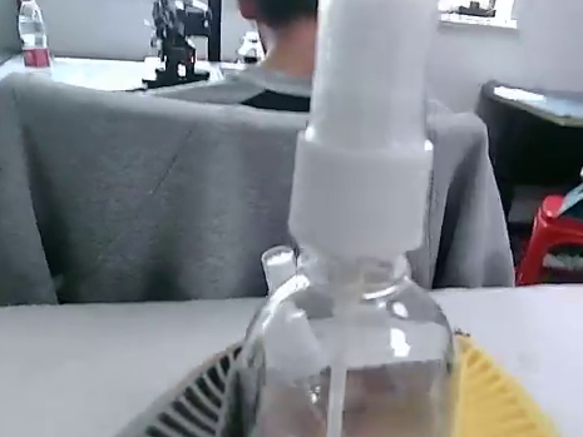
- Does the point at (369, 334) appear closer to the camera than the point at (490, 60) in this picture? Answer yes or no.
- Yes
- Give the depth of the point at (139, 155) relative to the camera. In centimetres, please.
- 53 centimetres
- I'd like to know the distance between the point at (50, 11) and the point at (490, 60). In centimetres, please.
- 191 centimetres
- In three-dimensional space, how far apart are the point at (139, 155) and the point at (325, 174), in centimetres?
- 47 centimetres
- Checking: how far is the point at (72, 184) from the point at (394, 435), in centimetres?
- 51 centimetres
- Which is at less depth: the point at (325, 174) or the point at (72, 184)?
- The point at (325, 174)
- depth of the point at (394, 435)
In centimetres, please.
- 10 centimetres
